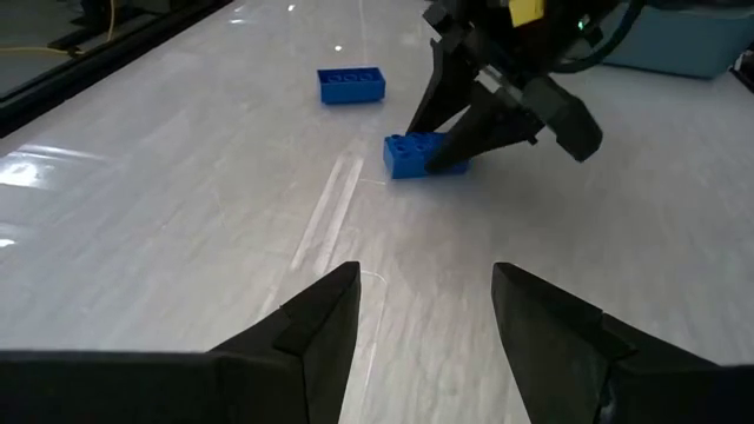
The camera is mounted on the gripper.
### Across, is the blue brick @ x=351, y=84 bigger than 0.022 metres?
yes

### What's your best estimate of how long the blue brick @ x=351, y=84 is in m?
0.063

